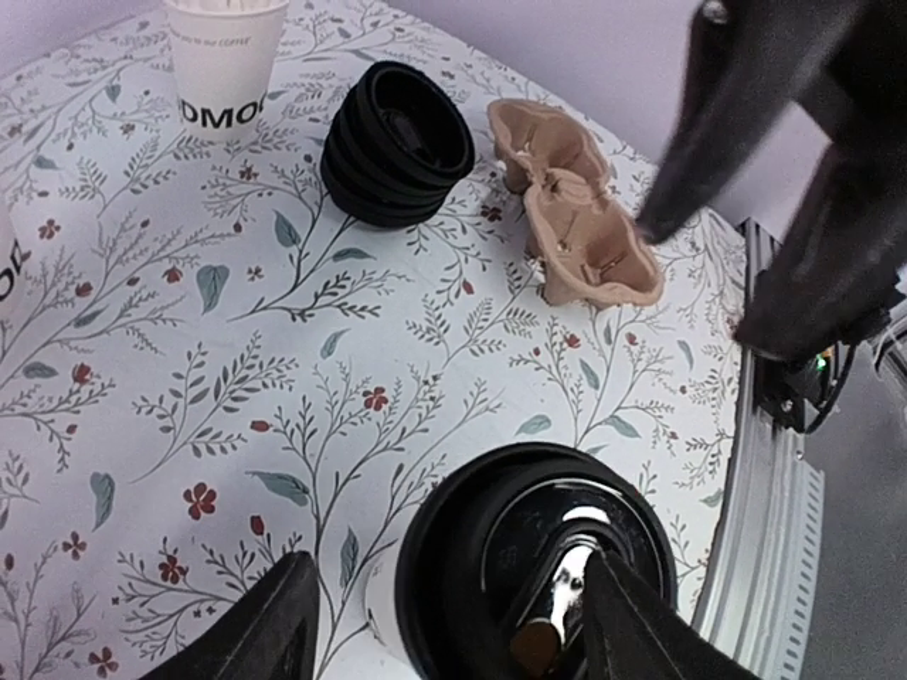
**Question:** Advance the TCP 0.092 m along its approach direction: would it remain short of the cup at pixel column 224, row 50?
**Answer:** Yes

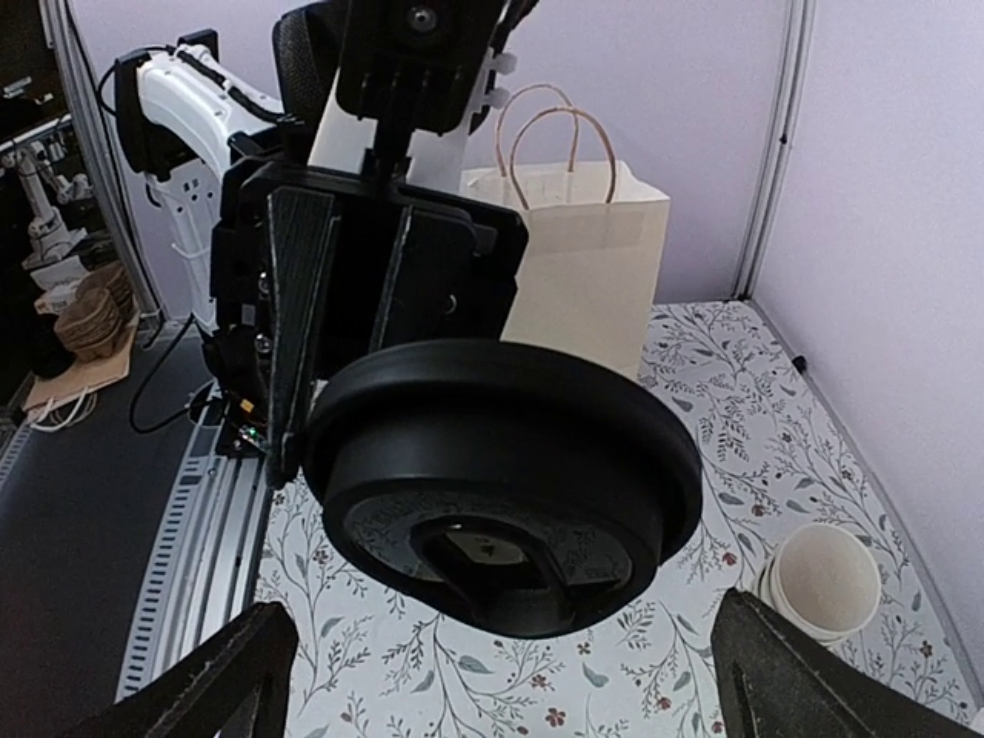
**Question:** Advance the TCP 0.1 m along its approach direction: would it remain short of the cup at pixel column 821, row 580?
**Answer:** Yes

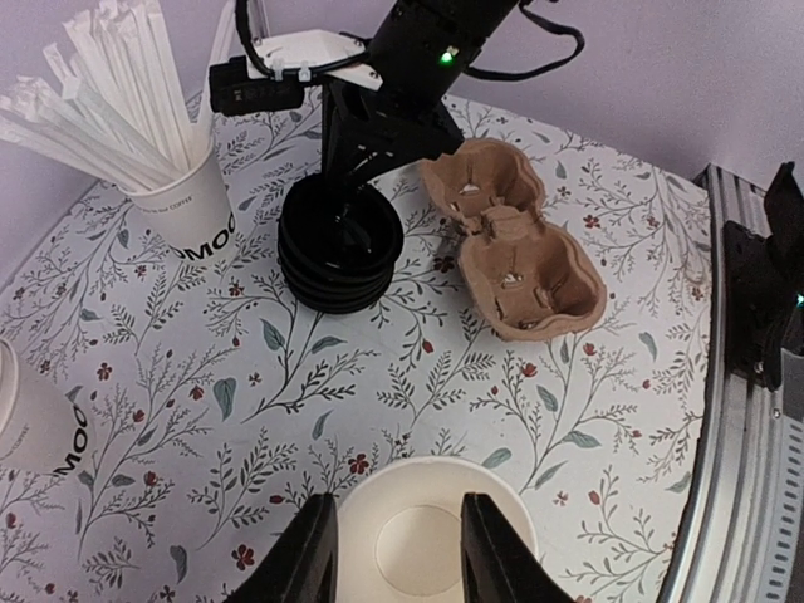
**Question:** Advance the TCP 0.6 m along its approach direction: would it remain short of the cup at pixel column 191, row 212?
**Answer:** No

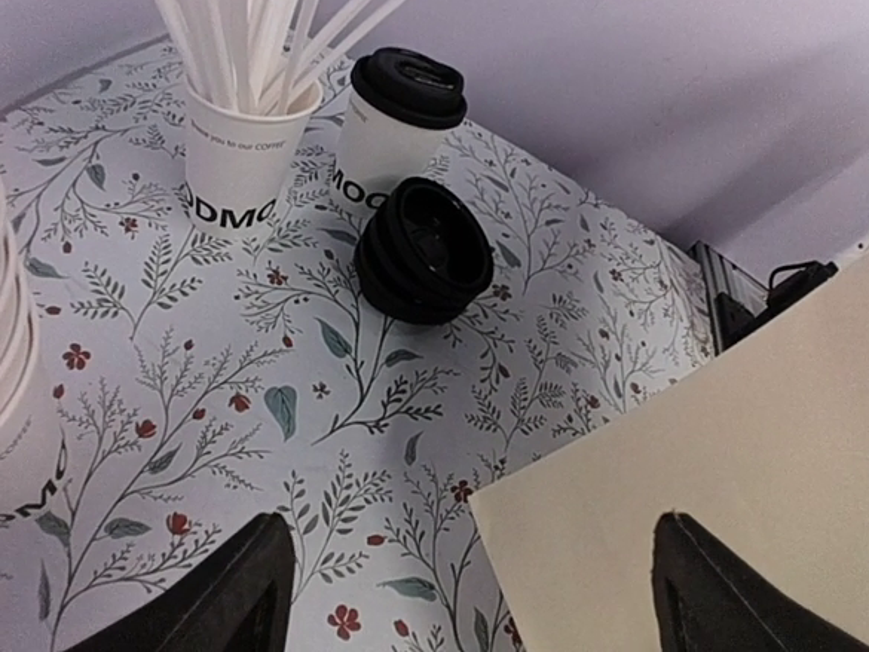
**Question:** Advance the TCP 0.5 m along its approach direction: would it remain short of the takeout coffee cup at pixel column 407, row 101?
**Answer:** No

